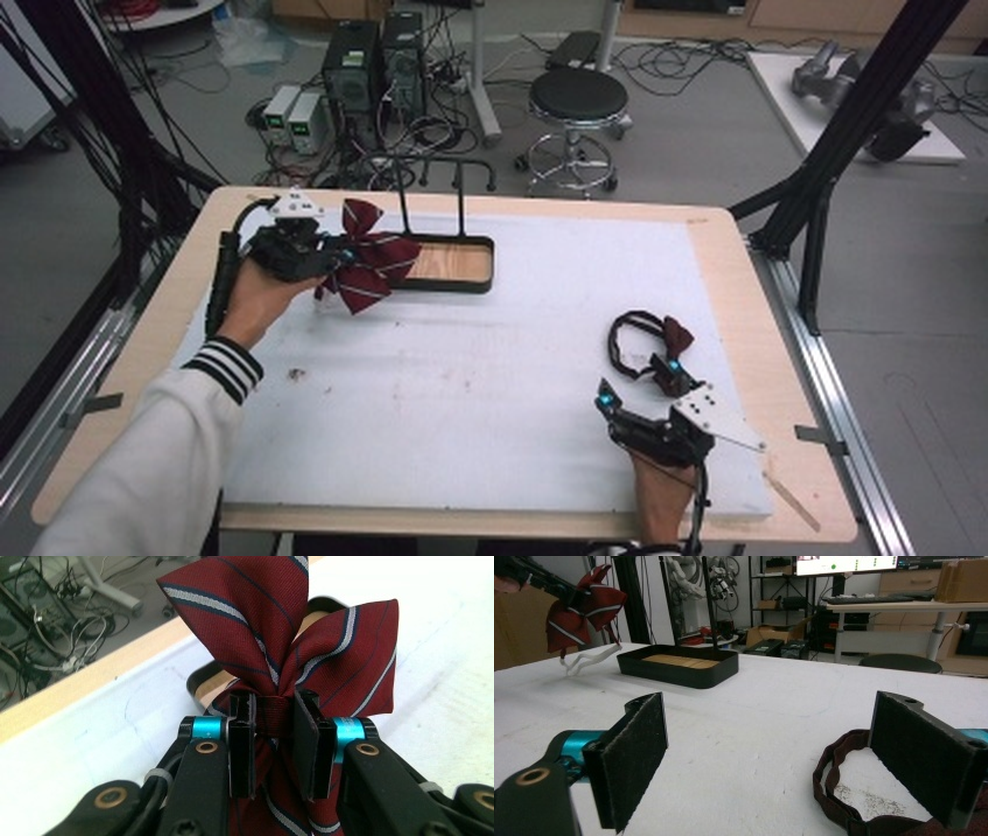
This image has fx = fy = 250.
- distance from camera to pixel 100,635: 134.8 cm
- distance from camera to pixel 471,646: 27.7 cm
- distance from camera to pixel 250,630: 8.7 cm
- distance from camera to pixel 113,663: 33.3 cm
- distance from camera to pixel 122,588: 162.0 cm
- distance from camera to pixel 119,712: 26.6 cm
